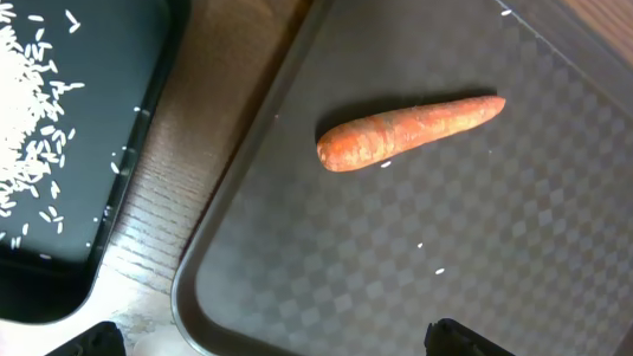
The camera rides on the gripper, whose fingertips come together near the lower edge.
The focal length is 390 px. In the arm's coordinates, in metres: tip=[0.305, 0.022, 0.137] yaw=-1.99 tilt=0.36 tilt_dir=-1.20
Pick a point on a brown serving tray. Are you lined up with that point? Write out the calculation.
Brown serving tray: at (365, 289)
Spot straight below the gripper: (209, 215)
Offset right in the image ~ 0.106 m
Offset up in the image ~ -0.059 m
Image right, in the arm's axes = (cos(yaw), sin(yaw)) = (cos(-1.99), sin(-1.99)) = (-0.407, -0.913)
Image up, in the arm's axes = (-sin(yaw), cos(yaw)) = (0.913, -0.407)
Move = offset right * image right + offset up * image up = 0.106 * (-0.407, -0.913) + (-0.059) * (0.913, -0.407) = (-0.097, -0.073) m
Goal = tip + move = (0.305, 0.022) + (-0.097, -0.073) = (0.208, -0.051) m
Distance to move = sqrt((-0.097)**2 + (-0.073)**2) = 0.121 m
Lined up (within 0.02 m)? 0.121 >= 0.02, so no
